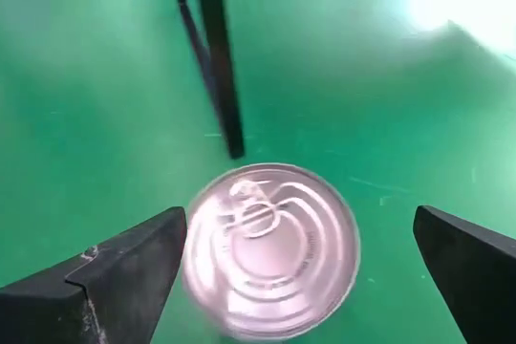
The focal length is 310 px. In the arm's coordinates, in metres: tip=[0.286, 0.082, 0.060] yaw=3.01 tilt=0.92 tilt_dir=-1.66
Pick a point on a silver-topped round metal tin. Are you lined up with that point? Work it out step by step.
Silver-topped round metal tin: at (272, 247)
Where the gripper would land if it went straight down: (306, 270)
Gap right in the image ≈ -0.017 m
Gap up in the image ≈ 0.012 m
Image right, in the arm's axes = (cos(yaw), sin(yaw)) = (cos(3.01), sin(3.01)) = (-0.991, 0.131)
Image up, in the arm's axes = (-sin(yaw), cos(yaw)) = (-0.131, -0.991)
Move = gap right * image right + gap up * image up = -0.017 * (-0.991, 0.131) + 0.012 * (-0.131, -0.991) = (0.015, -0.014) m
Goal = tip + move = (0.286, 0.082) + (0.015, -0.014) = (0.301, 0.068) m
Distance to move = sqrt(0.015^2 + (-0.014)^2) = 0.021 m
Lined up (within 0.02 m)? 0.021 >= 0.02, so no
